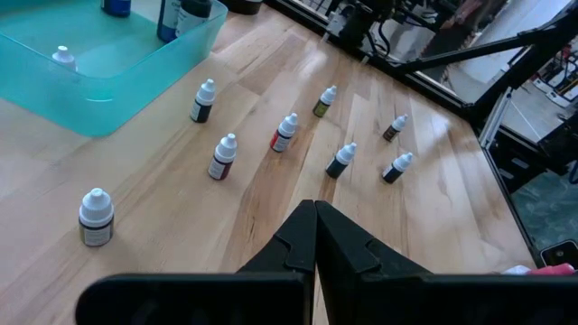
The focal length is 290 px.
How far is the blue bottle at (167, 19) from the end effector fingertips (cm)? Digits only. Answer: 36.1
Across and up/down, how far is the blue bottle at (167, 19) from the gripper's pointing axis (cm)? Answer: 16.5 to the left and 10.3 up
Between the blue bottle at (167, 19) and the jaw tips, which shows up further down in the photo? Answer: the jaw tips
